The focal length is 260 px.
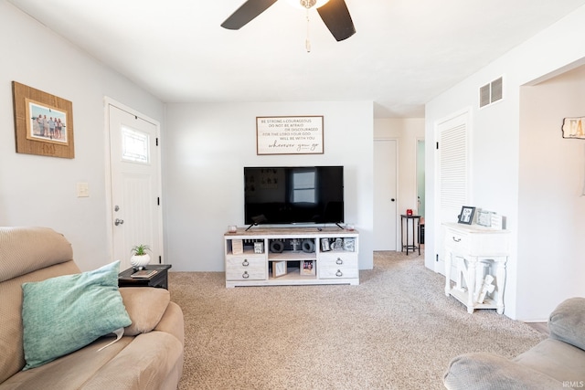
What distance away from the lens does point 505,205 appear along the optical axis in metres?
2.31

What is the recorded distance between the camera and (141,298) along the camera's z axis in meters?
1.34

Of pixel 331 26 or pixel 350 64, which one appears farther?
pixel 350 64

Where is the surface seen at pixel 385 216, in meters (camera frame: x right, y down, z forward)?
(1.64, 0.37, 4.61)

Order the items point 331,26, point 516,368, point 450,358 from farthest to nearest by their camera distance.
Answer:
point 450,358, point 331,26, point 516,368

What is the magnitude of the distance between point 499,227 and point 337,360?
184 cm

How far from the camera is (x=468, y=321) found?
2.24m

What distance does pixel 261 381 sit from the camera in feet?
5.15

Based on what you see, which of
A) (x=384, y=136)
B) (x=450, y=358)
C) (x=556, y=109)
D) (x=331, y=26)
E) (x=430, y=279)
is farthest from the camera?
(x=384, y=136)

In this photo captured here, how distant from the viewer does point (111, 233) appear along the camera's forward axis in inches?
98.7

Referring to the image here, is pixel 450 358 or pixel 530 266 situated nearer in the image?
pixel 450 358

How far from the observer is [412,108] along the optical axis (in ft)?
12.8

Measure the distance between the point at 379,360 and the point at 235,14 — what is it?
2.28 metres

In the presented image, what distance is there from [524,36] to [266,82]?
2271mm

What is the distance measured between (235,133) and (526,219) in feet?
10.6

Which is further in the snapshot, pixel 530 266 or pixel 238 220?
pixel 238 220

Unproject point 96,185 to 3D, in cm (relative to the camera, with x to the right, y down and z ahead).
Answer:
(-175, -8, 232)

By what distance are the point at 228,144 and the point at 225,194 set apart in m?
0.68

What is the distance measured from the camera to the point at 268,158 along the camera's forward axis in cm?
357

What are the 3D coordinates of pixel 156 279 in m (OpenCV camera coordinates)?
(-1.06, 0.66, 2.03)

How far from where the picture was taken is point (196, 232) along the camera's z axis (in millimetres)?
3609

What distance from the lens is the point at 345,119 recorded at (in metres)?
3.56

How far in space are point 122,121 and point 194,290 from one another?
1996mm
